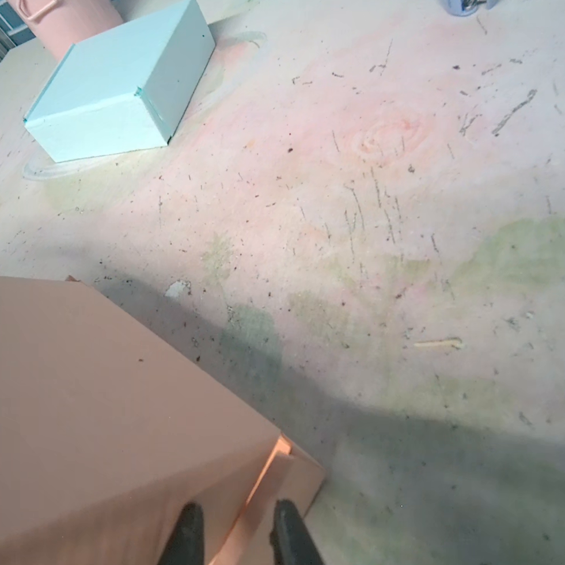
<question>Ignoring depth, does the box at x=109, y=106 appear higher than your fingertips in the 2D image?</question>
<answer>yes</answer>
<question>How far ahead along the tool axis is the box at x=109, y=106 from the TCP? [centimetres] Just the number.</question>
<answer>26.4</answer>
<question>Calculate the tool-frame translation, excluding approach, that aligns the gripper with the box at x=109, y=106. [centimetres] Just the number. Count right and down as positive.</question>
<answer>-8.9, -7.7</answer>
